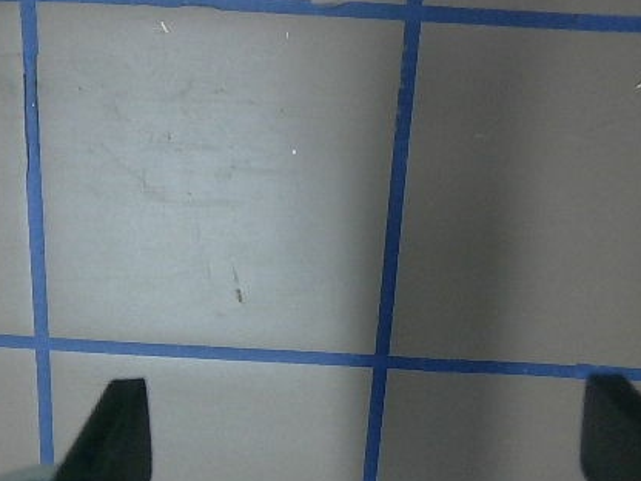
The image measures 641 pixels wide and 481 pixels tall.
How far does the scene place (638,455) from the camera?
120mm

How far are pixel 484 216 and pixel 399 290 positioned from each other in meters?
0.076

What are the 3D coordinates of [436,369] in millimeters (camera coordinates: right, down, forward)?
(82, 91, 514)

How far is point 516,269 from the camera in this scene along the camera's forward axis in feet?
1.612

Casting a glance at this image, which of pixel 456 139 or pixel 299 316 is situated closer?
pixel 456 139

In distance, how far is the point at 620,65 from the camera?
1.477 feet

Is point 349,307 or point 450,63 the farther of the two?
point 349,307

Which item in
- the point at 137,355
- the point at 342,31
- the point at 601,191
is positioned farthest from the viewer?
the point at 137,355

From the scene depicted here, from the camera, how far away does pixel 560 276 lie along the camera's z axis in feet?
1.618

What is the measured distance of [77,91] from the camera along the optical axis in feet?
1.489

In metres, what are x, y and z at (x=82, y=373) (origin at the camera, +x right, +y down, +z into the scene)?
(-0.169, 0.095, 0.515)

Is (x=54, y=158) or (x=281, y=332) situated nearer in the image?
(x=54, y=158)

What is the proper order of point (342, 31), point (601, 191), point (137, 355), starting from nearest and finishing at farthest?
point (342, 31) < point (601, 191) < point (137, 355)

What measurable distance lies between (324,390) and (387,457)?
0.234 feet

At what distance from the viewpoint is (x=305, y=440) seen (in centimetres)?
53.1

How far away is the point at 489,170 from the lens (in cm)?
47.1

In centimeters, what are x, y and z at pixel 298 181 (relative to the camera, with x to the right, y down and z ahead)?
(-1.5, -3.9, 47.2)

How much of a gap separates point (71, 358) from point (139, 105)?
0.617ft

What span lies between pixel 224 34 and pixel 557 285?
0.277 m

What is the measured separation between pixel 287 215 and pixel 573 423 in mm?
258

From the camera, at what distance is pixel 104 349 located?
20.05 inches

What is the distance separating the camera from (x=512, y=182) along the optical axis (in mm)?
473

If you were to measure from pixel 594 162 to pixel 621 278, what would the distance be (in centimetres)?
8.4
